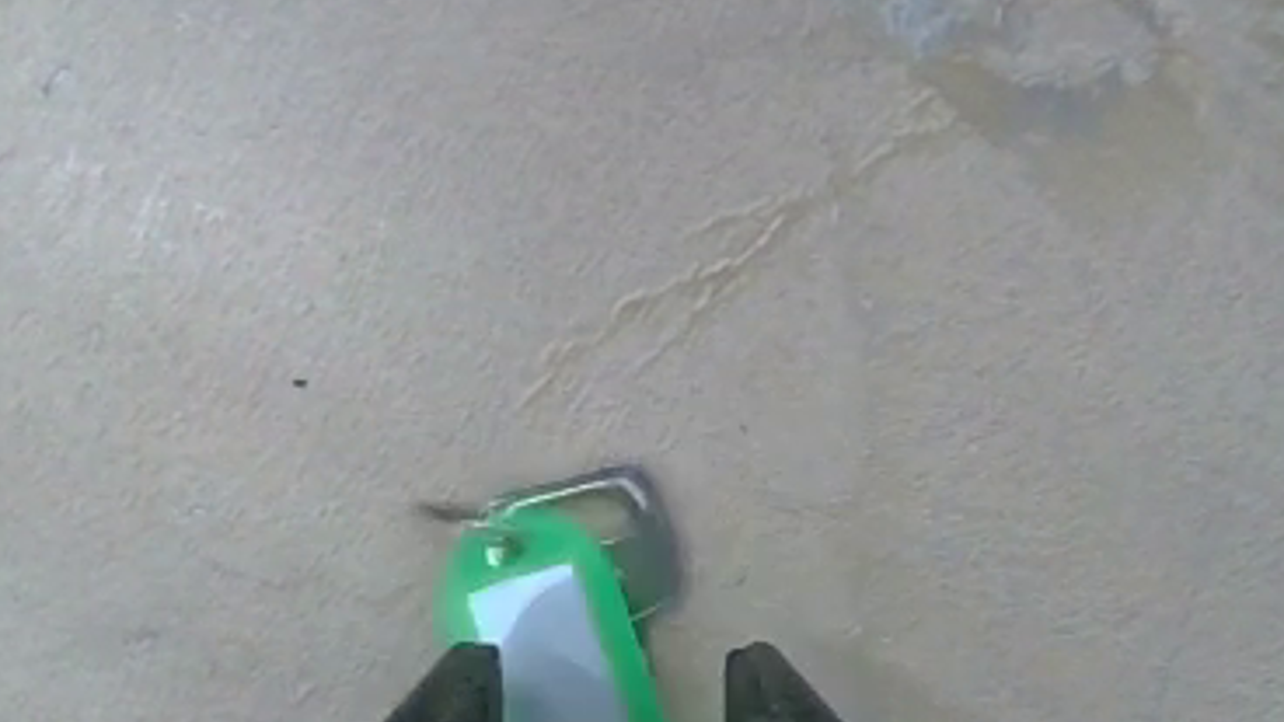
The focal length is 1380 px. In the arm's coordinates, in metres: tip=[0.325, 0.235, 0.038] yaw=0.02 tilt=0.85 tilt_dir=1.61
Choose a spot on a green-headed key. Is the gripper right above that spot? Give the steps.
Green-headed key: at (584, 706)
Spot straight below the gripper: (617, 649)
Offset right in the picture ≈ -0.004 m
Offset up in the picture ≈ -0.007 m
Picture right, in the arm's axes = (cos(yaw), sin(yaw)) = (cos(0.02), sin(0.02)) = (1.000, 0.020)
Picture up, in the arm's axes = (-sin(yaw), cos(yaw)) = (-0.020, 1.000)
Move = offset right · picture right + offset up · picture up = -0.004 · (1.000, 0.020) + (-0.007) · (-0.020, 1.000) = (-0.004, -0.007) m
Goal = tip + move = (0.325, 0.235) + (-0.004, -0.007) = (0.321, 0.228) m
Distance to move = √((-0.004)² + (-0.007)²) = 0.008 m
Lined up (within 0.02 m)? 0.008 < 0.02, so yes
